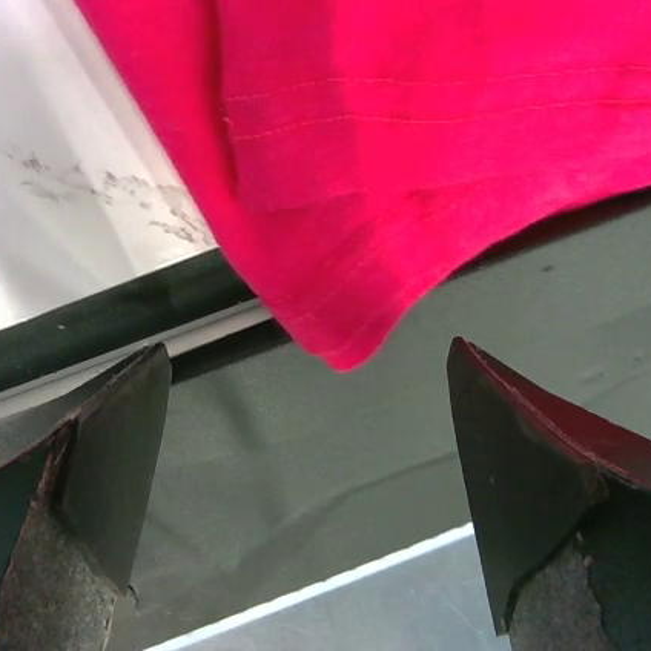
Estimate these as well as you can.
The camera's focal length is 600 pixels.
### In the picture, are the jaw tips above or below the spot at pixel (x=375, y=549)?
In the picture, the jaw tips are above the spot at pixel (x=375, y=549).

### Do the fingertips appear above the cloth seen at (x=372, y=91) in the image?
No.

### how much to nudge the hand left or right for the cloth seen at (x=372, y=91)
1.3 centimetres to the right to line up with the cloth seen at (x=372, y=91).

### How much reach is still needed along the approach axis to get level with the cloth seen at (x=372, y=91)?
2.0 centimetres along the approach axis.

